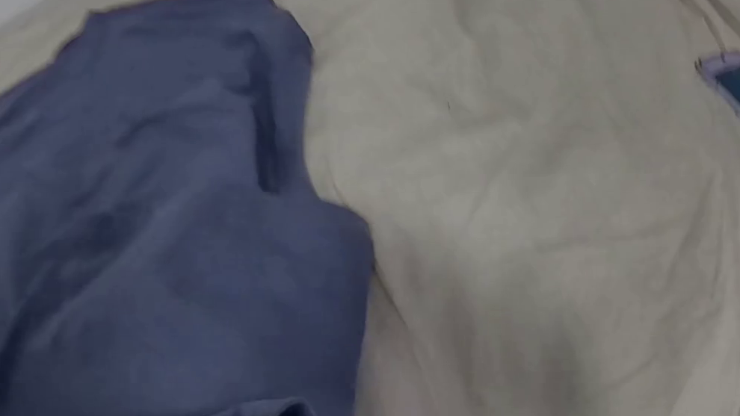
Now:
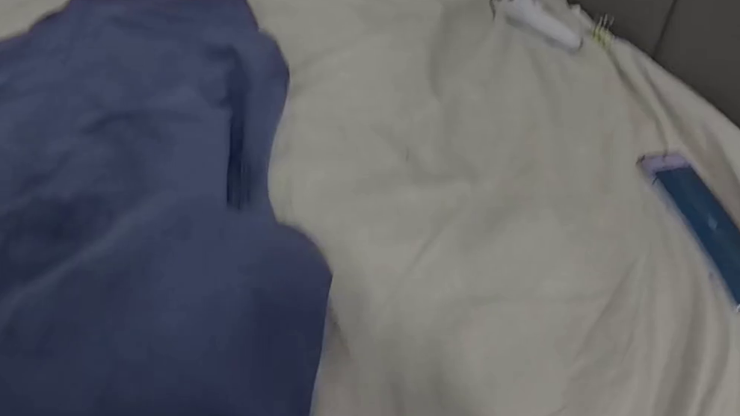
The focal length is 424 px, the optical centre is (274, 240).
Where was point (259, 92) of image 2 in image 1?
[282, 71]
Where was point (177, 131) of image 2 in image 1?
[206, 126]
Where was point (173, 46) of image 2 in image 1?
[191, 43]
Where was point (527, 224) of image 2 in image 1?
[588, 155]
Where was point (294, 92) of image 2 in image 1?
[319, 62]
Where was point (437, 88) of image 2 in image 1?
[468, 26]
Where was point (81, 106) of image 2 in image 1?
[112, 122]
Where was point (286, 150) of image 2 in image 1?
[319, 122]
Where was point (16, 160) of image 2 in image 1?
[58, 187]
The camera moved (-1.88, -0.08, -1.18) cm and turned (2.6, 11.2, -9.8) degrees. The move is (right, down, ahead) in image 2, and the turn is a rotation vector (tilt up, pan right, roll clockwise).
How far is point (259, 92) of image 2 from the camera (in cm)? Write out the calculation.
In image 1: (282, 71)
Lens distortion: too large to triangulate
Depth by eye ≈ 28.8 cm
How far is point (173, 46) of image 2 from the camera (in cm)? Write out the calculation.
In image 1: (191, 43)
Lens distortion: too large to triangulate
Depth by eye ≈ 33.2 cm
